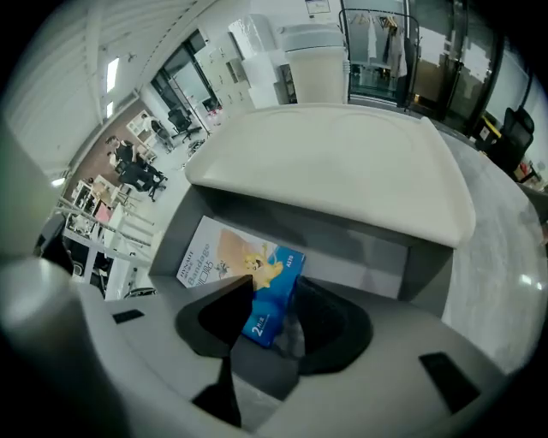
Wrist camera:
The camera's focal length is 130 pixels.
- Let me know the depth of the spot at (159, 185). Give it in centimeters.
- I'd estimate 239.4 cm.
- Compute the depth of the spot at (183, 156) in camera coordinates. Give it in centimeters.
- 270.9 cm from the camera.
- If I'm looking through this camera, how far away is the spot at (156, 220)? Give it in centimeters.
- The camera is 195.4 cm from the spot at (156, 220).
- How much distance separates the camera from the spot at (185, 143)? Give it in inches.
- It's roughly 126.2 in from the lens.
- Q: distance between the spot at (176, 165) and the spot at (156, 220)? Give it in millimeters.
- Straight line: 1499 mm.
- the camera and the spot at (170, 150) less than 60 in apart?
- no
